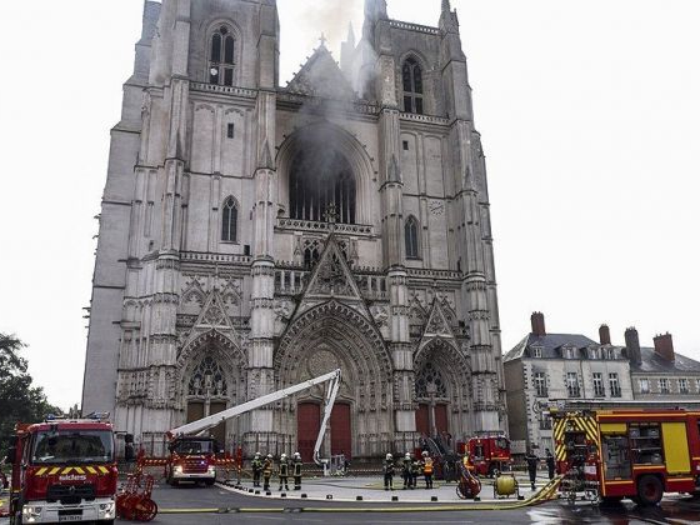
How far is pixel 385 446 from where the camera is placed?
33.4m

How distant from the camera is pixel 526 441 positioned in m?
45.9

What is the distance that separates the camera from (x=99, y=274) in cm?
3509

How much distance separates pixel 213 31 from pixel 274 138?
8.69m

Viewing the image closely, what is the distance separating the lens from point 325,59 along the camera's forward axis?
43346 mm

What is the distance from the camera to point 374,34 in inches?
1703

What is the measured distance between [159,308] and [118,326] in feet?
14.0

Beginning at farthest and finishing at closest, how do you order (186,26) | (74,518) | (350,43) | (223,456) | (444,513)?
1. (350,43)
2. (186,26)
3. (223,456)
4. (444,513)
5. (74,518)

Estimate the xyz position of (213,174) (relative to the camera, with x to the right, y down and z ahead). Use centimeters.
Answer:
(-776, -500, 3638)

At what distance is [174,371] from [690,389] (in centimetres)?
4139

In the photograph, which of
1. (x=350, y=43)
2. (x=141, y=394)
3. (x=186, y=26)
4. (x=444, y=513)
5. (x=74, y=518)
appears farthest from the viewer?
(x=350, y=43)

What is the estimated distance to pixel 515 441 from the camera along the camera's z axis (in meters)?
42.0

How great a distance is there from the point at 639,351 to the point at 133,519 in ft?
156

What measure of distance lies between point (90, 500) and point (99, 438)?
122cm

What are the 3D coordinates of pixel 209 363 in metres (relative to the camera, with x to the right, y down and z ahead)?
(-7.36, 5.26, 33.56)

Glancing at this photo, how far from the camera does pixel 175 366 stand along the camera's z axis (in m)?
31.4

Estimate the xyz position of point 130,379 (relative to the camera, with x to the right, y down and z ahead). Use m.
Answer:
(-10.89, 5.80, 31.67)

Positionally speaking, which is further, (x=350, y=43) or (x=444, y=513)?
(x=350, y=43)

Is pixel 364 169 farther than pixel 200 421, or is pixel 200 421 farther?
pixel 364 169

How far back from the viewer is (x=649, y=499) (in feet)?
55.7

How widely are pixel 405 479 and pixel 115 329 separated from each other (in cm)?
1870

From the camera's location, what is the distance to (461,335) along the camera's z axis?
37.4m

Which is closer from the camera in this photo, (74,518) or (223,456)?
(74,518)
